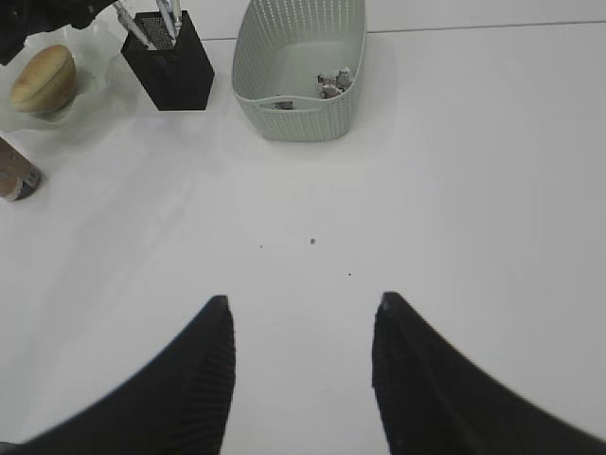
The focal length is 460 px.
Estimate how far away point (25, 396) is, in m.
0.500
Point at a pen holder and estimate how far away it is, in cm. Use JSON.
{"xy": [175, 75], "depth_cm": 59.9}
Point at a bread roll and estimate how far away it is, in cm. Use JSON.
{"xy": [44, 87], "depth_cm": 65.7}
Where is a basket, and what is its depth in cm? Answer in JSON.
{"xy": [294, 42], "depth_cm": 68.3}
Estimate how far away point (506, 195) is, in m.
0.520
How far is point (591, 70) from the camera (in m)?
0.582
